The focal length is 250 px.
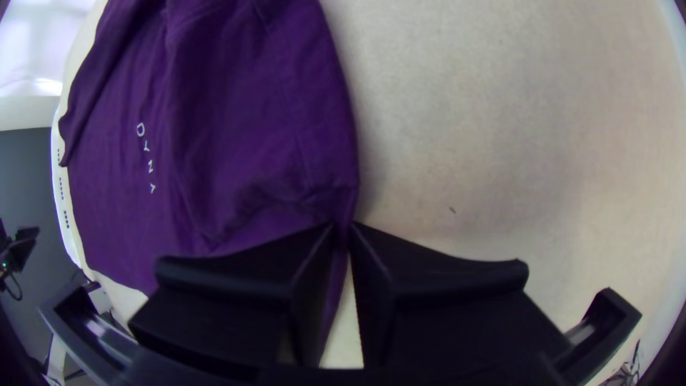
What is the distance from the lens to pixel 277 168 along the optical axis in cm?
11.0

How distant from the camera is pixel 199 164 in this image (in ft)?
0.40

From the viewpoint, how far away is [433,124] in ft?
0.33

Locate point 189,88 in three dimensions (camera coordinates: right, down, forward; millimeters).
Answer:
(-86, -42, 114)

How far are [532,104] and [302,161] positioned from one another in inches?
4.37

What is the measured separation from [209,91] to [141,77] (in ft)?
0.30

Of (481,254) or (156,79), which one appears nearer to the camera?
(481,254)

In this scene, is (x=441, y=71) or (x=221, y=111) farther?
(x=221, y=111)

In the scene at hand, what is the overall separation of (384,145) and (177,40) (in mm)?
131

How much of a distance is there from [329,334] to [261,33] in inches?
7.00

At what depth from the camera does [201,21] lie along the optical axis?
0.10 meters

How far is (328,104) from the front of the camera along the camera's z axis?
0.10m

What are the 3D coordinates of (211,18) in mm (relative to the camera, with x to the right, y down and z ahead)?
(-75, -82, 107)

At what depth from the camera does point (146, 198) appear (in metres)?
0.15

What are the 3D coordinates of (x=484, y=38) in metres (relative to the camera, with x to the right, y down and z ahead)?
(0.066, -0.058, 0.089)

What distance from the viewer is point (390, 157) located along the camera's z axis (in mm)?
107

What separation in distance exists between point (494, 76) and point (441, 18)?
0.119 feet

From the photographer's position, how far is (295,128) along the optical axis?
0.11m

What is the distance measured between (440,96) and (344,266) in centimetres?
9.0

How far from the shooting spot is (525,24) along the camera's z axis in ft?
0.27

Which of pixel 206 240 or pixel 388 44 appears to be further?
pixel 206 240
